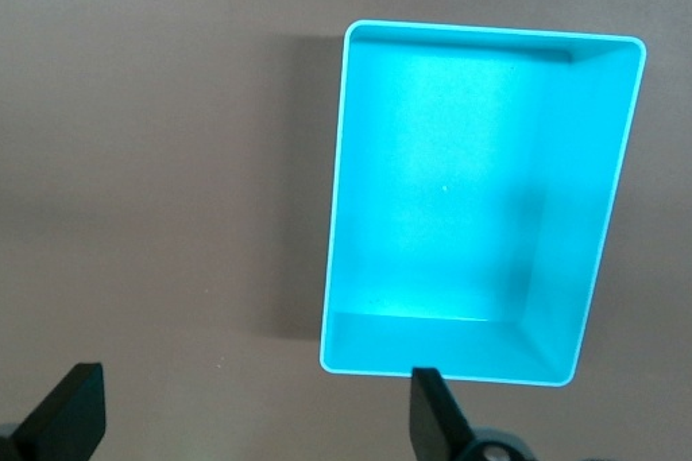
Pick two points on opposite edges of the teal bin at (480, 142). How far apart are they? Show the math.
Physical size ≈ 25.2 cm
Edges: (334, 193), (608, 214)
Size in pixels = √((608 − 334)² + (214 − 193)²) = 275 px
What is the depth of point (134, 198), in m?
0.562
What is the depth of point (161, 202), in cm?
56.2
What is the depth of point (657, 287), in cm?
57.0
